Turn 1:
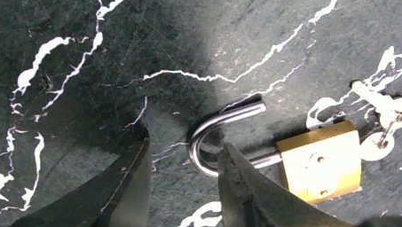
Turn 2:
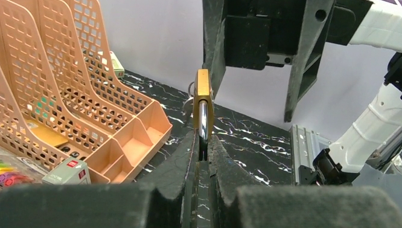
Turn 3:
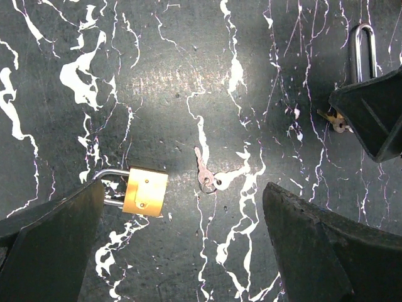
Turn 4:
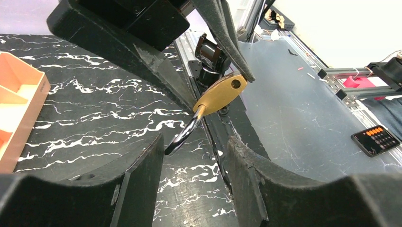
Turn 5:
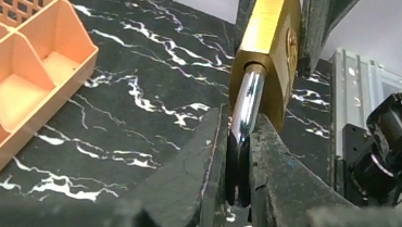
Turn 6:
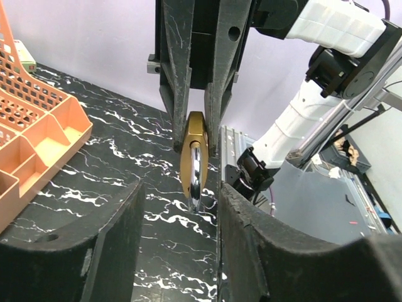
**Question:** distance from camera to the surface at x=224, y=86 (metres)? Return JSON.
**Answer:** {"result_m": 0.186}

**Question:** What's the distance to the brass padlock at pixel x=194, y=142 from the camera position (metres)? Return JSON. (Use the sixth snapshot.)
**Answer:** {"result_m": 0.164}

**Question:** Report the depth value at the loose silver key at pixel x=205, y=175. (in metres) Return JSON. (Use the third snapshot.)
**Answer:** {"result_m": 0.239}

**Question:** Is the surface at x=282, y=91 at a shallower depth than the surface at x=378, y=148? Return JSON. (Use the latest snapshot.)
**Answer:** {"result": true}

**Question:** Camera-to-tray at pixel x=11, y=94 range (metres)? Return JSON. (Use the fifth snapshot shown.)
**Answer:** {"result_m": 0.543}

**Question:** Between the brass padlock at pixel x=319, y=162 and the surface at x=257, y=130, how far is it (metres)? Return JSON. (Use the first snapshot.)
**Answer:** {"result_m": 0.030}

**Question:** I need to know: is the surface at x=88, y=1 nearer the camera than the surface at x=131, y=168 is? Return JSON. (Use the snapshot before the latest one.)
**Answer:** {"result": false}

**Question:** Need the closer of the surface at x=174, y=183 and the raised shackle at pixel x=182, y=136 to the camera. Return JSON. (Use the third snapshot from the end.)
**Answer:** {"result": "raised shackle at pixel x=182, y=136"}

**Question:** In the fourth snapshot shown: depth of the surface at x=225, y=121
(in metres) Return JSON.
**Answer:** {"result_m": 0.527}

